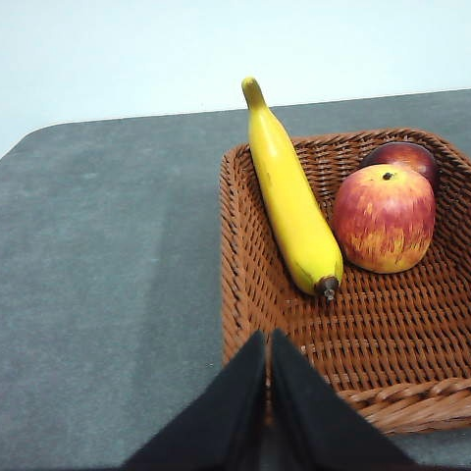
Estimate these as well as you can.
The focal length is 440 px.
Input: Which side of the wicker basket located at (457, 393) would you tap to send it away from the middle of the picture, left or right?
Output: Left
Input: Would shifting the yellow banana a little to the right in the picture bring it closer to the darker red fruit located at (400, 153) there?
Output: Yes
Input: Is it true that the red-yellow apple is anywhere but the left half of the image?
Output: Yes
Input: To slide the yellow banana away from the red-yellow apple, which way do I push it, right or left, from the camera's view?
Output: Left
